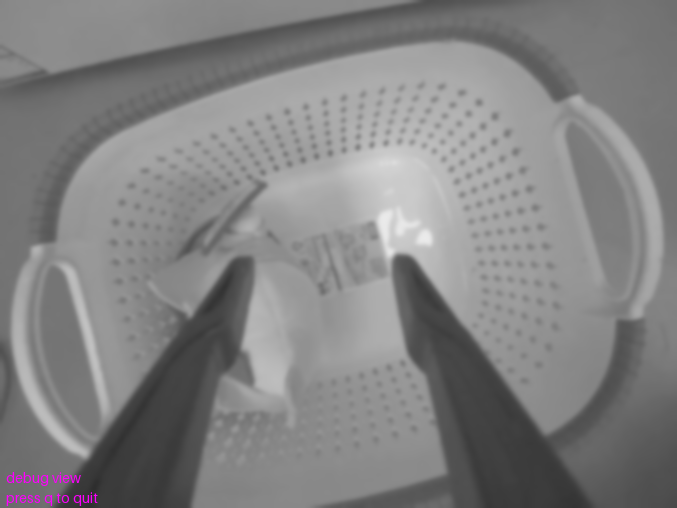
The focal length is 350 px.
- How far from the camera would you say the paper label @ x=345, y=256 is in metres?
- Around 0.326m.
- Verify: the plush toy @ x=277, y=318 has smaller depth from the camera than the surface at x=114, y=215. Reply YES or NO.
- YES.
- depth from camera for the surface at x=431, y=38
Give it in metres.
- Around 0.177m.
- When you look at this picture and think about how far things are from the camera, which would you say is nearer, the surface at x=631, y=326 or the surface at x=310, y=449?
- The surface at x=631, y=326.
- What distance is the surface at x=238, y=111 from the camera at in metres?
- Around 0.208m.
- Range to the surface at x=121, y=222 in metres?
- Around 0.234m.
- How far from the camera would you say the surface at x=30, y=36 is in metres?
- Around 0.254m.
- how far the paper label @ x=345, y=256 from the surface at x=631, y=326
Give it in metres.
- Around 0.212m.
